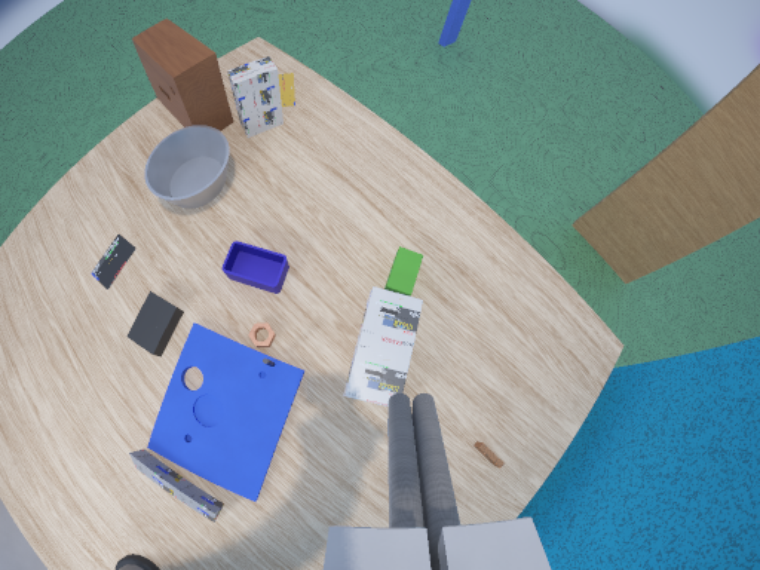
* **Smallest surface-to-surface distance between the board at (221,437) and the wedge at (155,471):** 1 cm
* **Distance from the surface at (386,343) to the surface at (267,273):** 21 cm
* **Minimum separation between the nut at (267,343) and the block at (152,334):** 11 cm
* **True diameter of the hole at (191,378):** 3 cm
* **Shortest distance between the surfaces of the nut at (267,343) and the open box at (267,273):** 5 cm
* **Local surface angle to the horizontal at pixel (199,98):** 90 degrees
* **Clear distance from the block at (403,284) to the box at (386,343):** 1 cm
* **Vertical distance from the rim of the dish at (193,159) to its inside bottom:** 6 cm
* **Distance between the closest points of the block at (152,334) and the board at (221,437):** 3 cm
